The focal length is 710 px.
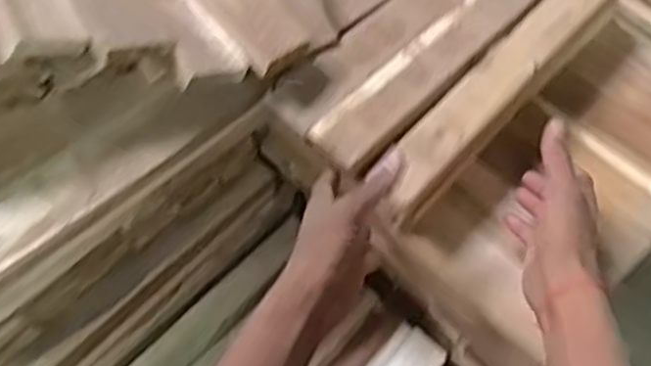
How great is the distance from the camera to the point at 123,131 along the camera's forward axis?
0.67 m

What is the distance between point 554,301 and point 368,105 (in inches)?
9.93

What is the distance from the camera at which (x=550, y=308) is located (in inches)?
19.33

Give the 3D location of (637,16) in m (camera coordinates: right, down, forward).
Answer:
(0.359, -0.190, 0.753)

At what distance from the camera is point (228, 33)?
2.070 feet

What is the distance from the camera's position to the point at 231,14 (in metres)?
0.64

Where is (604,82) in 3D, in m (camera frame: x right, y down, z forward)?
(0.309, -0.110, 0.739)

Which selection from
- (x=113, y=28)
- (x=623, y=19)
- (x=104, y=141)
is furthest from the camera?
(x=623, y=19)

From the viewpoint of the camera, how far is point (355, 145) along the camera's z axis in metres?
0.63

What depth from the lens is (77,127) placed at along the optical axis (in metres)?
0.68

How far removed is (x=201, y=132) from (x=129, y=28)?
114mm

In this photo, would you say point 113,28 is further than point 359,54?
No

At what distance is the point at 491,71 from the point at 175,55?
282 mm

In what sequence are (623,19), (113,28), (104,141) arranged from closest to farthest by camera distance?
(113,28) → (104,141) → (623,19)

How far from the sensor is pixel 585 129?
28.16 inches

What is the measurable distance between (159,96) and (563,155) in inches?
14.54

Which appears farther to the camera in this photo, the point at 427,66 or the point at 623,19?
the point at 623,19

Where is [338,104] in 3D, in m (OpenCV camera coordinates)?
(0.013, -0.073, 0.652)

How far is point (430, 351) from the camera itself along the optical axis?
89.1 cm

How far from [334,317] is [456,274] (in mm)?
169

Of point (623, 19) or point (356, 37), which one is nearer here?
point (356, 37)

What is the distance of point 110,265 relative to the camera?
2.533 feet

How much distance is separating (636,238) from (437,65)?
0.842 ft
